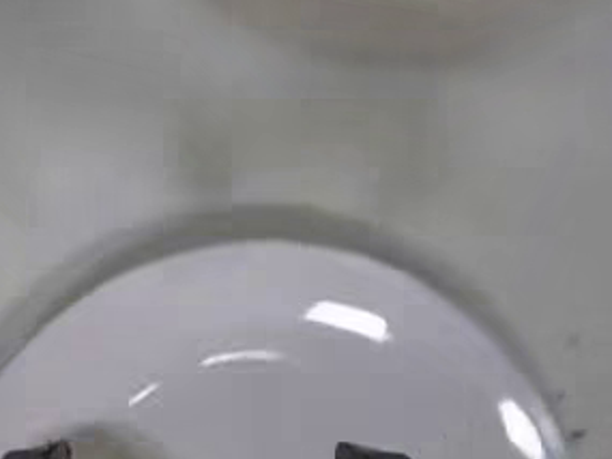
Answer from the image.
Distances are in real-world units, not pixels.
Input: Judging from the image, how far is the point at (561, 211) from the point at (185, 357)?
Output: 22 cm
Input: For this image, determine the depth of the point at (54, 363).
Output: 31 cm
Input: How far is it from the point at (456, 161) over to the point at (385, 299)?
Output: 9 cm
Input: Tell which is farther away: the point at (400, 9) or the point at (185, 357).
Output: the point at (400, 9)
